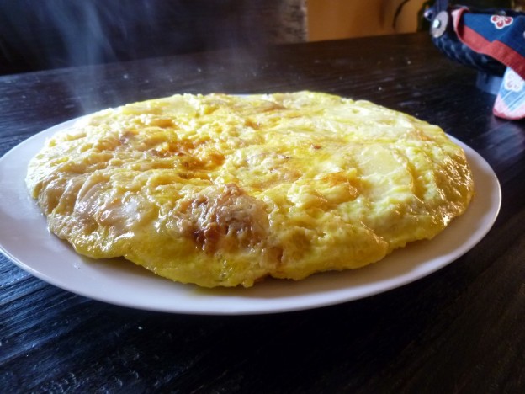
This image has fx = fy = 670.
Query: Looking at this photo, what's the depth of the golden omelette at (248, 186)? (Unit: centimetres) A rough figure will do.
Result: 36
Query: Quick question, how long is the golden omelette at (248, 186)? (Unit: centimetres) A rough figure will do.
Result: 24
